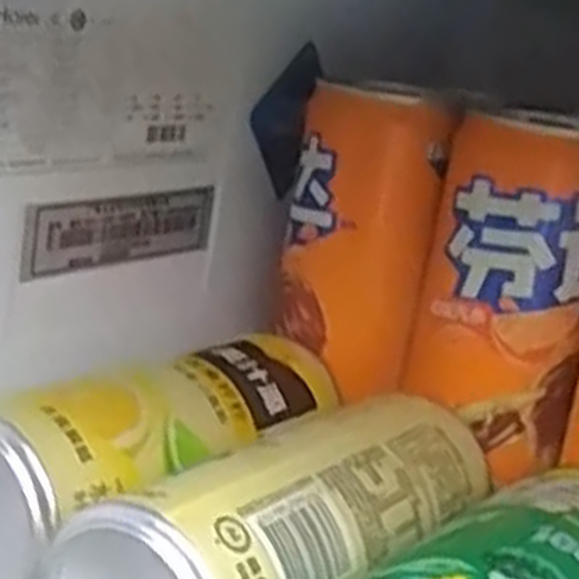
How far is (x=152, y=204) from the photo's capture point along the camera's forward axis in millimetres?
380

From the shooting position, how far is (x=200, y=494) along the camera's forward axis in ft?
0.829

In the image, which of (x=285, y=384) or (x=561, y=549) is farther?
(x=285, y=384)

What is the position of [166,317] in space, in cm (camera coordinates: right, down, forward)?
(-4.5, 1.0, 39.6)

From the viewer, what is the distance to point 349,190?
14.88 inches

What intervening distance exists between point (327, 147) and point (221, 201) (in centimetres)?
5.5

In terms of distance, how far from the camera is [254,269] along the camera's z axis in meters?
0.437

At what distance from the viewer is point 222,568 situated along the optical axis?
0.240m

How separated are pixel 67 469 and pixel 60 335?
8.3 cm

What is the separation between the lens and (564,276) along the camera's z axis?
0.346 m

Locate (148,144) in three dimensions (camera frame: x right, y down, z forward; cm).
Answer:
(-4.8, -4.9, 36.8)

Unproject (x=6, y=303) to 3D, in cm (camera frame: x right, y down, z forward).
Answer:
(-8.9, 0.4, 33.5)

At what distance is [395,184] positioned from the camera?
0.379 metres

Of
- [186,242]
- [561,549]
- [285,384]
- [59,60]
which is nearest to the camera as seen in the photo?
[561,549]

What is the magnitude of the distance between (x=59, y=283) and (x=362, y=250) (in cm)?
10.8

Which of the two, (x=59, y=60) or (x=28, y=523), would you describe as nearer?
(x=28, y=523)

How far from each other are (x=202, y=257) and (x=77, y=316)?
70 millimetres

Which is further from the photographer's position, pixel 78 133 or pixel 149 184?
pixel 149 184

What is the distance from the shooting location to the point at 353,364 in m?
0.394

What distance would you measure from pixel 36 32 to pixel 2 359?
4.09 inches

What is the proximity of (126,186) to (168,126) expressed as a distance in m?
0.027

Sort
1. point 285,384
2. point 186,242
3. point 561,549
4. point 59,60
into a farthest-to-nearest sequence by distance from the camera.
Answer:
point 186,242
point 285,384
point 59,60
point 561,549

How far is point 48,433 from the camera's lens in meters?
0.280
